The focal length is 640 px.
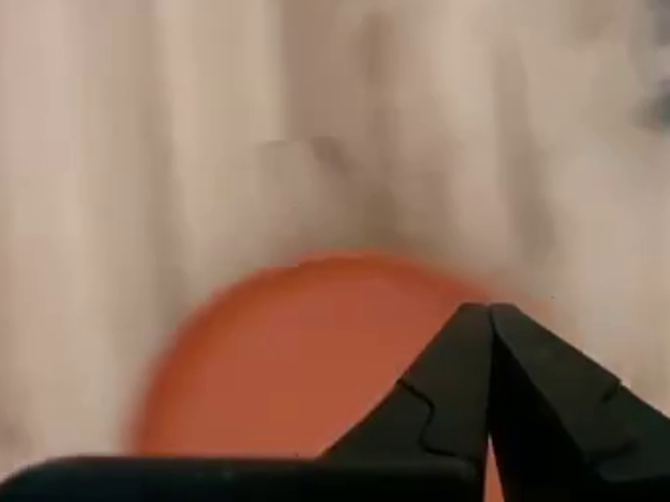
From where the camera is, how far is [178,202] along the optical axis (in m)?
0.303

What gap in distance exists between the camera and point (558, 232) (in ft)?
0.905

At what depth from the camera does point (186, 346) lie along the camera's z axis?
0.306 metres

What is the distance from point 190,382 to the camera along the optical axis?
30.3 cm

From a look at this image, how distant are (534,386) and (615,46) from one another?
0.777 feet

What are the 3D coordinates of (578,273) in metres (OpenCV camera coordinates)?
(0.110, 0.011, 0.277)

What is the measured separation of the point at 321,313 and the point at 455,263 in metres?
0.065

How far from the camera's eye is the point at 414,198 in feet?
0.934

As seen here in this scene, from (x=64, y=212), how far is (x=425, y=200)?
16.7cm

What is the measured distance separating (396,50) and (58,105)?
0.156 metres

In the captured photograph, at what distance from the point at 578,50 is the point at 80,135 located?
22.8 centimetres

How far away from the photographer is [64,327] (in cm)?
32.1

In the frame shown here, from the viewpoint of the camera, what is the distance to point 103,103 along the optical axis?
30.3cm

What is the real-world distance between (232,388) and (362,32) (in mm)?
170

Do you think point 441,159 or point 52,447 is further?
point 52,447

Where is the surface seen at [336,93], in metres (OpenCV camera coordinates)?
(0.002, -0.070, 0.284)

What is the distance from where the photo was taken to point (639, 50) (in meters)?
0.258

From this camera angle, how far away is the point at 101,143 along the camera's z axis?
30.5 centimetres

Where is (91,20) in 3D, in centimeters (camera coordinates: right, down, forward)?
(-10.8, -10.4, 29.8)
